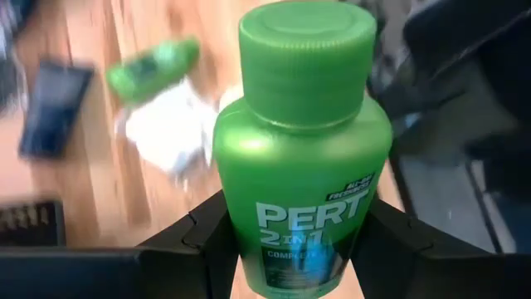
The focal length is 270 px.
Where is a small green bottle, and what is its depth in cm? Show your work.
Position in the image: (303, 158)
Edges: (213, 149), (389, 149)
Size in the image = 389 - 213 = 176 px
Physical size ≈ 3.9 cm
Distance from the camera = focal length · physical size / size in the image = 270 · 3.9 / 176 = 6.0 cm
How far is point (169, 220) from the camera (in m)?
0.266
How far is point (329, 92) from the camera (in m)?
0.049
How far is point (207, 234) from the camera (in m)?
0.065
